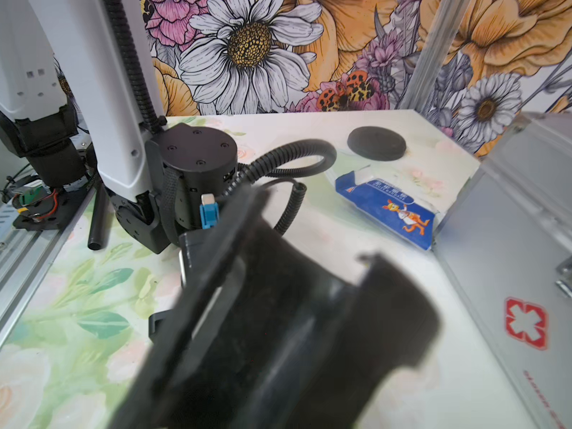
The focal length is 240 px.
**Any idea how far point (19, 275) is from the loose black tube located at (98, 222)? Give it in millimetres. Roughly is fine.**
99 mm

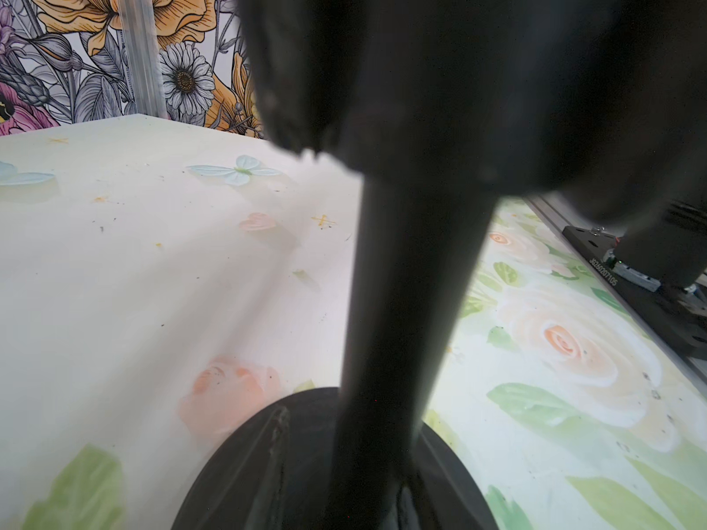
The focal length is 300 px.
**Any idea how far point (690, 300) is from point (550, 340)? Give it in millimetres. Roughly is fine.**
164 mm

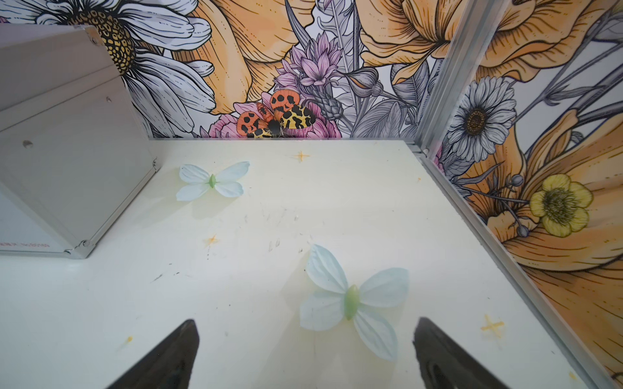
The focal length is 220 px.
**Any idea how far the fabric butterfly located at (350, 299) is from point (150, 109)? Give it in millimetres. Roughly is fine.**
444 mm

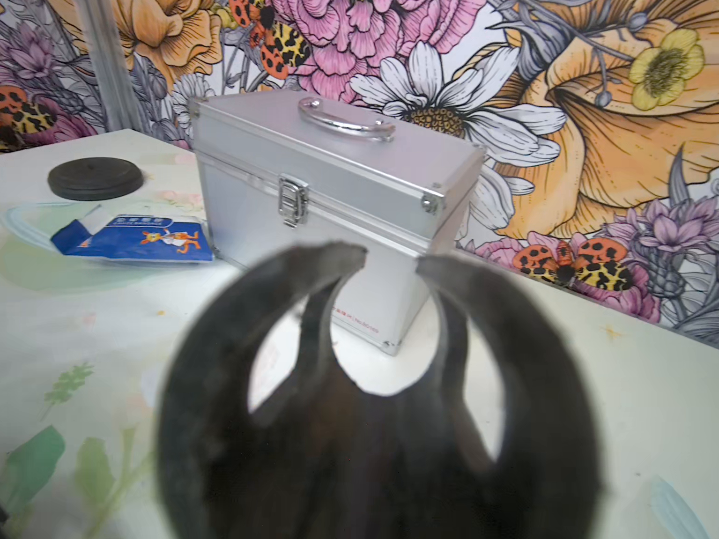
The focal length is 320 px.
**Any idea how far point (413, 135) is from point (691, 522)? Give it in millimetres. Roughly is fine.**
371 mm

